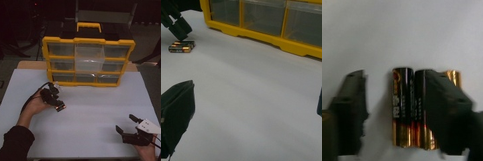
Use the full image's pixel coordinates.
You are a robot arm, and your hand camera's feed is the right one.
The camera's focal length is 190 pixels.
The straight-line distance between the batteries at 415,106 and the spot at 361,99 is 4 cm.
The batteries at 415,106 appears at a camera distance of 11 cm.
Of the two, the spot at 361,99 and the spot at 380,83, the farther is the spot at 380,83.
